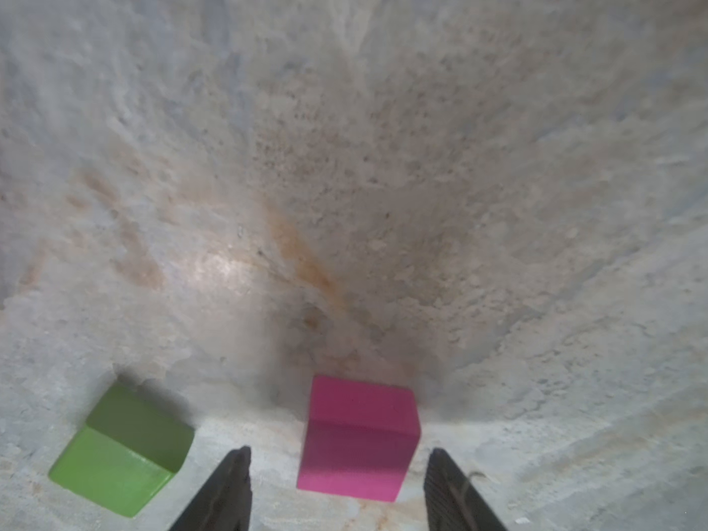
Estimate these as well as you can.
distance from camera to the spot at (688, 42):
67 mm
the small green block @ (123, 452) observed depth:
94 mm
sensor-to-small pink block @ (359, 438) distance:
92 mm
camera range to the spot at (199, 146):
74 mm
